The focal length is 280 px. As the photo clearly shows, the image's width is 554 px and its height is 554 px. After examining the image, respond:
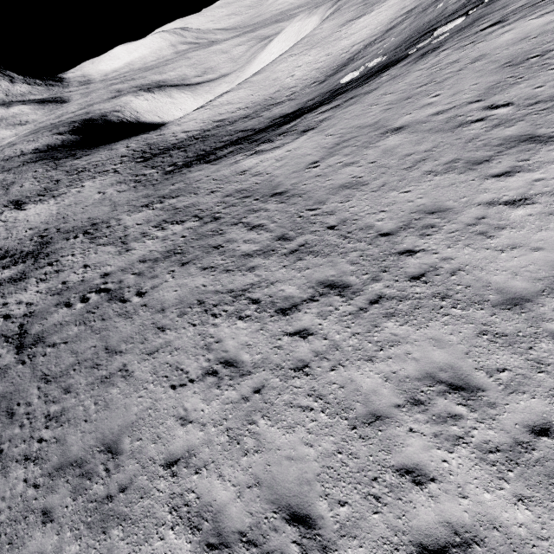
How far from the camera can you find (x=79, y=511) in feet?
23.2

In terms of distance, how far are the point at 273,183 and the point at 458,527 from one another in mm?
15461

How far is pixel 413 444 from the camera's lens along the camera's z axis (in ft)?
18.0

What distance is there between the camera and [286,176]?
53.1ft

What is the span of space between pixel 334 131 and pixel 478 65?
7.54 meters

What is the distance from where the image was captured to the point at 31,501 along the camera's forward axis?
7695mm

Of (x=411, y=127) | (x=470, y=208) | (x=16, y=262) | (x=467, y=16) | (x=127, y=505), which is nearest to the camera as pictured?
(x=127, y=505)

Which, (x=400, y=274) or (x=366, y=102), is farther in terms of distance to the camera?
(x=366, y=102)

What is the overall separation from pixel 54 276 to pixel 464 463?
75.2 ft

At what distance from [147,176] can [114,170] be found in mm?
11704

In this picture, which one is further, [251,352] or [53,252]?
[53,252]

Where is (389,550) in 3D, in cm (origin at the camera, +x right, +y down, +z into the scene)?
(188, 459, 466)

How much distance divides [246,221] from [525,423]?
1254 centimetres

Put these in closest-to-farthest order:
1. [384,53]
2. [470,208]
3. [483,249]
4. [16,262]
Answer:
1. [483,249]
2. [470,208]
3. [16,262]
4. [384,53]

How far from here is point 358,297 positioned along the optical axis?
8305 millimetres

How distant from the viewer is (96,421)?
8891 millimetres

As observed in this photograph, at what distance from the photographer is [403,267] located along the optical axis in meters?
8.34

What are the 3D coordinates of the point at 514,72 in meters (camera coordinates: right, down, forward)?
(10.45, -9.00, 12.18)

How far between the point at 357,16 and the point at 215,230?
56467mm

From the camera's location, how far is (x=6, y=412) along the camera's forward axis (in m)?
10.6

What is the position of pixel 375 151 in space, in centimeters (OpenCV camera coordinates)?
(477, -611, 1345)

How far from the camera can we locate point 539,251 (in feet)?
22.7
